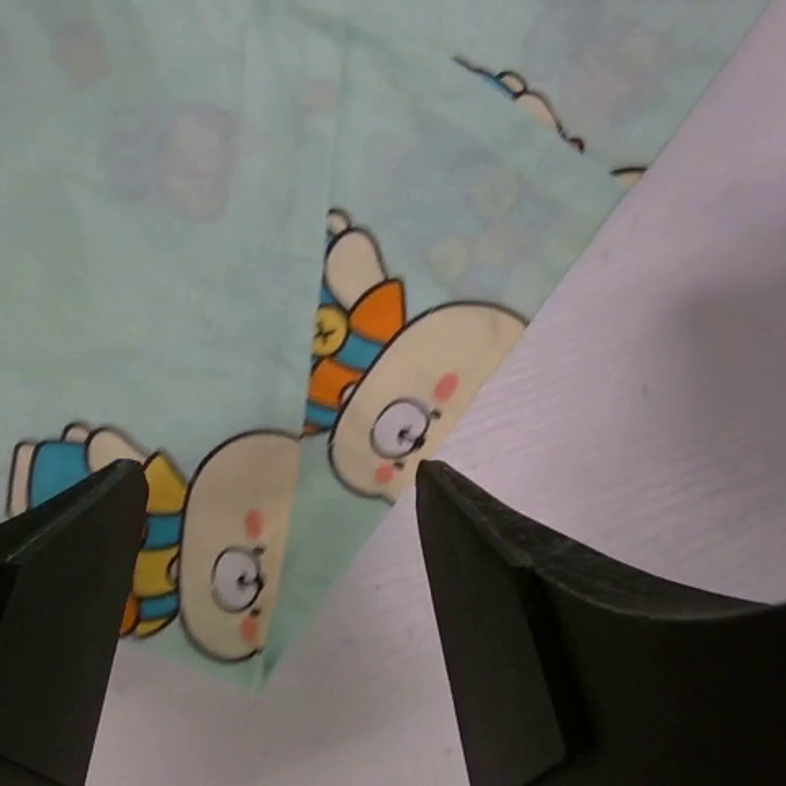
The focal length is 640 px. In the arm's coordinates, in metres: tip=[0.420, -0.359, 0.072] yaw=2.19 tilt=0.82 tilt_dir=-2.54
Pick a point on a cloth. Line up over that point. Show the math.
Cloth: at (233, 246)
Spot straight below the gripper: (279, 444)
Offset right in the picture ≈ -0.012 m
Offset up in the picture ≈ 0.059 m
Picture right, in the arm's axes = (cos(yaw), sin(yaw)) = (cos(2.19), sin(2.19)) = (-0.580, 0.814)
Picture up, in the arm's axes = (-sin(yaw), cos(yaw)) = (-0.814, -0.580)
Move = offset right · picture right + offset up · picture up = -0.012 · (-0.580, 0.814) + 0.059 · (-0.814, -0.580) = (-0.041, -0.044) m
Target = tip + move = (0.420, -0.359) + (-0.041, -0.044) = (0.379, -0.403) m
Length of the move = √((-0.041)² + (-0.044)²) = 0.060 m
Lined up already (within 0.02 m)? 0.060 ≥ 0.02, so no
